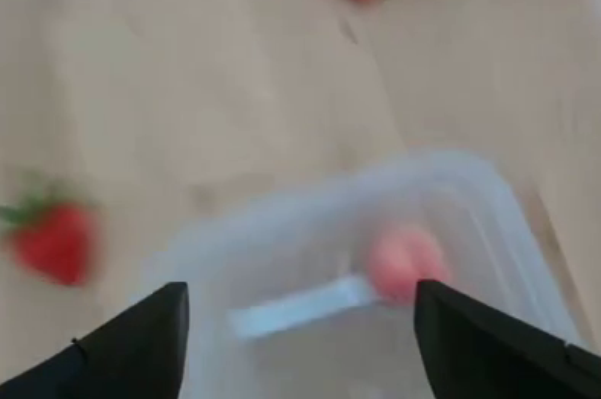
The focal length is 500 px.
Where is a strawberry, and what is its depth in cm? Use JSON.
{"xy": [52, 224], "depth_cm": 19.0}
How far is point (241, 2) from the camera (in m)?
0.225
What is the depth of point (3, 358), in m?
0.211
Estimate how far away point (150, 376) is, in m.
0.078
